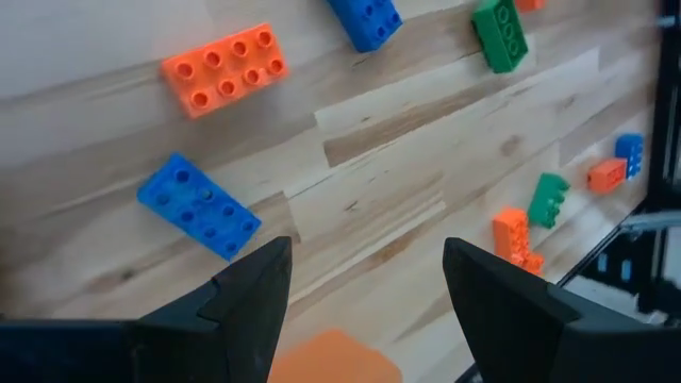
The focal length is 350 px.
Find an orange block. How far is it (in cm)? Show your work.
Location: (235, 65)
Edge pixels: (174, 91), (279, 49)
Size in pixels = √((279 - 174)² + (91 - 49)²) = 113 px
True size ≈ 6.4 cm
Depth = focal length × true size / size in pixels = 350 × 6.4 / 113 = 19.8 cm
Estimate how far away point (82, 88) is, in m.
0.178
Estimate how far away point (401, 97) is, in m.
0.288
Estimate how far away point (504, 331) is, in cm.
7.5
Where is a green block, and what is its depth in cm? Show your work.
Location: (497, 26)
Edge pixels: (481, 41), (521, 27)
Size in pixels = √((521 - 481)² + (41 - 27)²) = 42 px
True size ≈ 4.0 cm
Depth = focal length × true size / size in pixels = 350 × 4.0 / 42 = 33.3 cm
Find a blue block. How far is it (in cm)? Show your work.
Location: (178, 193)
Edge pixels: (154, 173), (244, 245)
Size in pixels = √((244 - 154)² + (245 - 173)²) = 115 px
True size ≈ 6.6 cm
Depth = focal length × true size / size in pixels = 350 × 6.6 / 115 = 20.1 cm
